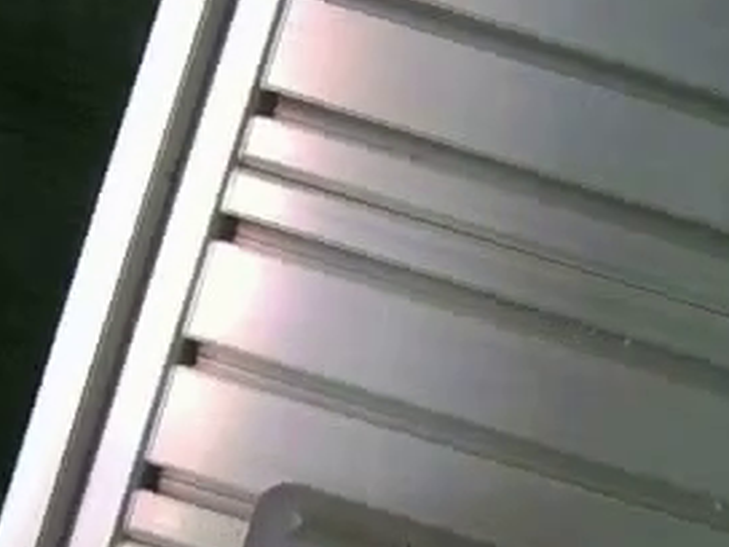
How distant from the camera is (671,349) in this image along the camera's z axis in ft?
1.042

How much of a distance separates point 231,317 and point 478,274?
76 millimetres

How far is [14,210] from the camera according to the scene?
3.846ft

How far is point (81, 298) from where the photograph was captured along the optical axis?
33.3 centimetres

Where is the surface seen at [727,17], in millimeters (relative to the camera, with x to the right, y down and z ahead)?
(112, -78, 330)

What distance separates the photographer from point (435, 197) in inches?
12.97

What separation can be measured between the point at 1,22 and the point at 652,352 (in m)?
1.048

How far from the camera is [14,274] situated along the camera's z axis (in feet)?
3.808

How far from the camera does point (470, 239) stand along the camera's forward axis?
327mm

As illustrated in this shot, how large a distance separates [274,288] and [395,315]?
3.8 centimetres

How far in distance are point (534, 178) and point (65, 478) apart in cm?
17.0

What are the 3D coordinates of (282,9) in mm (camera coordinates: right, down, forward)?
(-24, -80, 342)

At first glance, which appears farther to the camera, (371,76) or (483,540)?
(371,76)

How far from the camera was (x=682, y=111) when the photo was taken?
328 mm

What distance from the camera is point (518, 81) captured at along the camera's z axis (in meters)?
0.332

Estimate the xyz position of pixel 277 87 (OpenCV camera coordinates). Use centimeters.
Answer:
(-2.6, -5.6, 33.8)

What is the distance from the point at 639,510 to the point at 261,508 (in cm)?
11.4

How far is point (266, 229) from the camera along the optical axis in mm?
336

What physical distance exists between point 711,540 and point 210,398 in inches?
6.25
